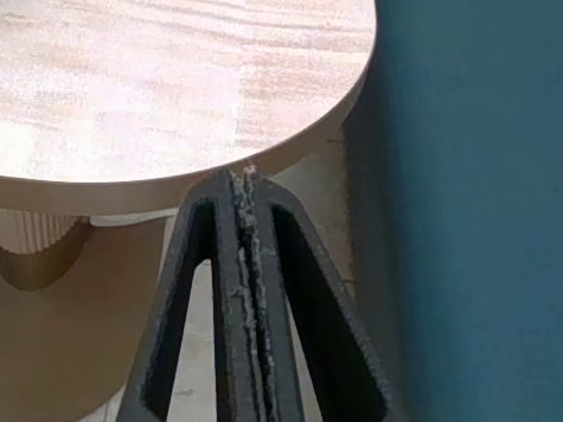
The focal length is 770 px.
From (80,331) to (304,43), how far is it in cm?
77.4

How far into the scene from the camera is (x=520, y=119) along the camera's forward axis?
90.6 centimetres

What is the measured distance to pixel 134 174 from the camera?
1.026 feet

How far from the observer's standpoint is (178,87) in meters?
0.354

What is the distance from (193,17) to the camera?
0.394m

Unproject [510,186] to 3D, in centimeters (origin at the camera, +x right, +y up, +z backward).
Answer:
(22.8, 2.4, -82.3)

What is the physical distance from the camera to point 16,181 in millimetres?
305

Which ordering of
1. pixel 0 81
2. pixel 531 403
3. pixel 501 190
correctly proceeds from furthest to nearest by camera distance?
1. pixel 501 190
2. pixel 531 403
3. pixel 0 81

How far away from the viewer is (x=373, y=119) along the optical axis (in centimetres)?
96.2

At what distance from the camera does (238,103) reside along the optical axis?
35.2 cm

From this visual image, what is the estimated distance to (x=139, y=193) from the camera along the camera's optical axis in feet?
1.031

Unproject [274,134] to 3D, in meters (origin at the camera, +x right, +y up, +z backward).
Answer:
(-0.005, 0.033, -0.341)

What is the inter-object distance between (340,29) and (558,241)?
45.2cm

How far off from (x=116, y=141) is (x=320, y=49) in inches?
4.87

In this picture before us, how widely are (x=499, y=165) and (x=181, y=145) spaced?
1.910 ft

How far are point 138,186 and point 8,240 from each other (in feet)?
2.614

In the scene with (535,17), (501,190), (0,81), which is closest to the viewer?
(0,81)

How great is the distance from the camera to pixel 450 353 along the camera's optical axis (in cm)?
67.1

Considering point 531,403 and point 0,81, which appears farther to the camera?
point 531,403

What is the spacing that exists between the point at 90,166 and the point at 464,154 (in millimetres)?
602

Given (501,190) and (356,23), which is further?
(501,190)

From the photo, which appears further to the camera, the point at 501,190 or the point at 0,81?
the point at 501,190

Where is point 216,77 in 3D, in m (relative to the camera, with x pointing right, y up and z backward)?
(-0.032, 0.063, -0.363)
